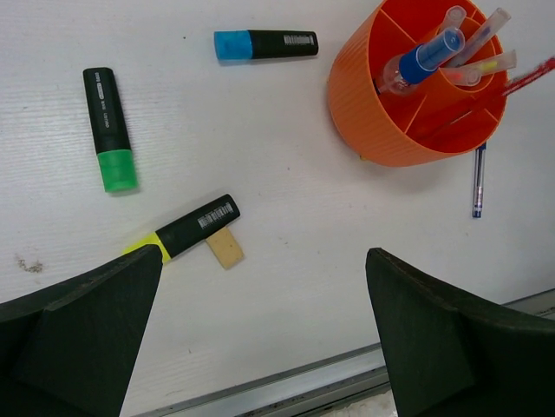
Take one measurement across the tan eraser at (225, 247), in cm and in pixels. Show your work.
Actual size: about 2.2 cm
Edges: (215, 255), (236, 241)
Size in pixels = sqrt((236 - 215)^2 + (255 - 241)^2) = 25 px
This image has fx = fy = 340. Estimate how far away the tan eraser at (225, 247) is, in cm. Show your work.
Distance = focal length * actual size / size in pixels = 340 * 2.2 / 25 = 29.9 cm
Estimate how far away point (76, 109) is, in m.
0.28
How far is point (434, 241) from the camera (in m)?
0.38
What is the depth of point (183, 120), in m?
0.31
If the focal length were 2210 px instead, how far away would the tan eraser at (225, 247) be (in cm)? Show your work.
Distance = focal length * actual size / size in pixels = 2210 * 2.2 / 25 = 194.5 cm
